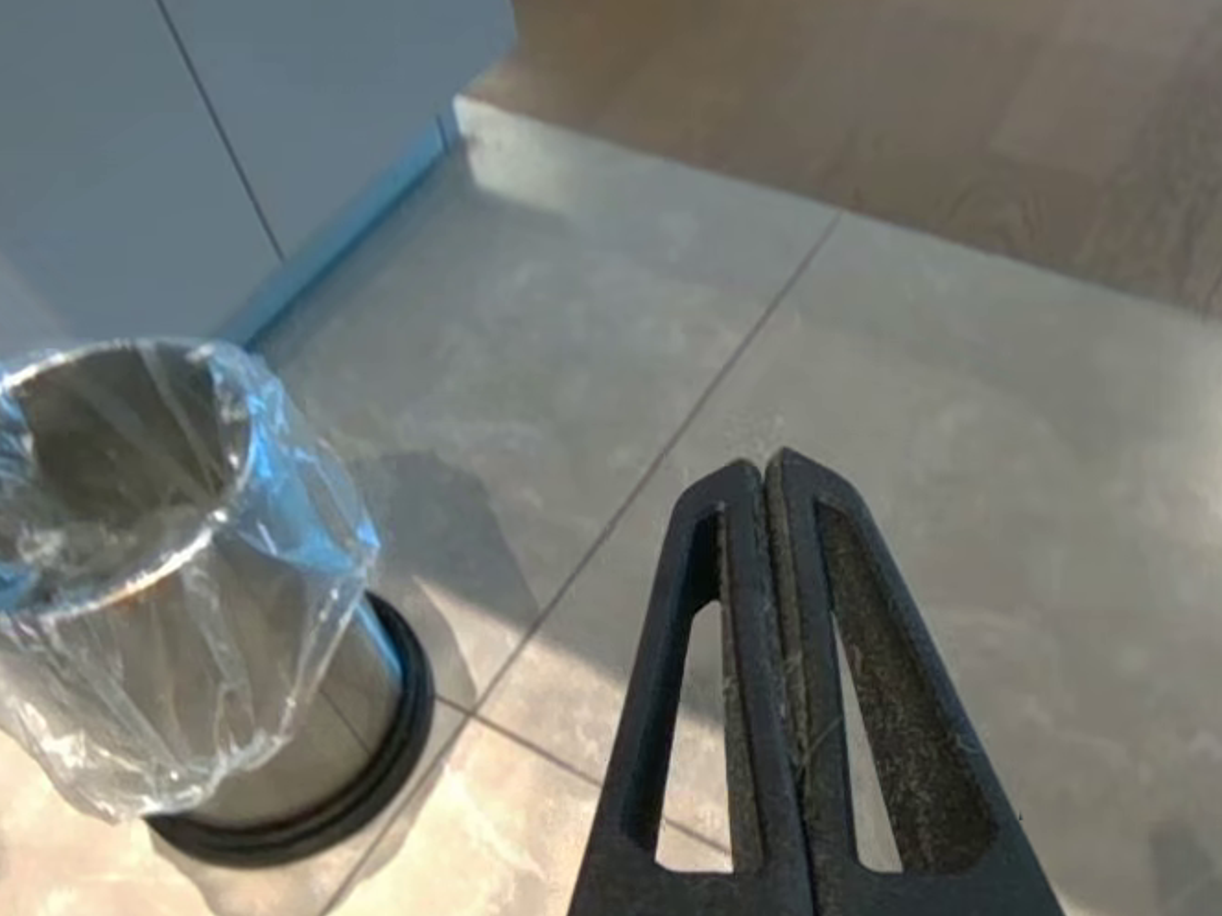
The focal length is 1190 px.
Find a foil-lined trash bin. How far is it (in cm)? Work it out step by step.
Pixel: (187, 542)
Edges: (18, 737), (310, 433)
Size in the image = √((310 - 18)² + (737 - 433)²) = 422 px
Physical size ≈ 21.9 cm
Depth = focal length × physical size / size in the image = 1190 × 21.9 / 422 = 61.8 cm
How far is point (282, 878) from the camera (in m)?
0.785
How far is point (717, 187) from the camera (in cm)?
112.4
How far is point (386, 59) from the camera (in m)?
0.984
